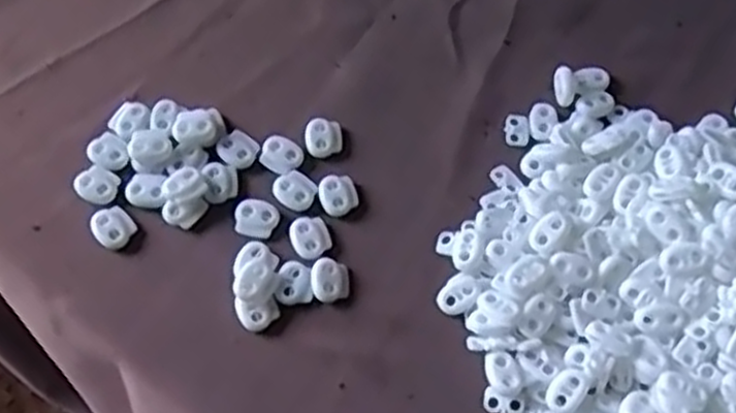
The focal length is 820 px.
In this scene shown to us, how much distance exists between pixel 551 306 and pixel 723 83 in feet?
0.578

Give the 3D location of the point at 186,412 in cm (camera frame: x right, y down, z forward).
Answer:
(-8.5, 9.6, 37.8)

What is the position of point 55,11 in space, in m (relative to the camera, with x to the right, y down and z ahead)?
(-0.179, -0.112, 0.465)

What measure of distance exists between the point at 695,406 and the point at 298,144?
0.751ft

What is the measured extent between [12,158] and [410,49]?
0.735ft

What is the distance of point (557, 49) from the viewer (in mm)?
465

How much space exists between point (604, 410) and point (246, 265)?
0.180 meters

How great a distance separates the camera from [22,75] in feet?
1.479

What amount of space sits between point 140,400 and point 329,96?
18.8cm

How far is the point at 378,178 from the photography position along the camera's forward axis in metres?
0.431

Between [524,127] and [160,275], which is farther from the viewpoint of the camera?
[524,127]

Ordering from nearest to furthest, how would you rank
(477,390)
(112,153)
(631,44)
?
(477,390), (112,153), (631,44)

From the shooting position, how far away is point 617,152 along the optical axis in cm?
42.1

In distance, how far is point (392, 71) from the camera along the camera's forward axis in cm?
46.0

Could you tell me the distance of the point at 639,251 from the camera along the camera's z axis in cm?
39.1

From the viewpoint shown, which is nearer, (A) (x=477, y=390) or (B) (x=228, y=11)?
(A) (x=477, y=390)

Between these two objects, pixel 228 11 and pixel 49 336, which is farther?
pixel 228 11

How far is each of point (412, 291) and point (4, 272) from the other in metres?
0.203

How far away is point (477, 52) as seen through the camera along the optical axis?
0.464 m

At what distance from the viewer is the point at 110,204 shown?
1.362 feet

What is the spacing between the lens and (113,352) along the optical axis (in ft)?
1.275

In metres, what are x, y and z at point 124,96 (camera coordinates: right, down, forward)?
(-0.132, -0.060, 0.442)

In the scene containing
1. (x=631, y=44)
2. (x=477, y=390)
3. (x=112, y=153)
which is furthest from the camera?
(x=631, y=44)
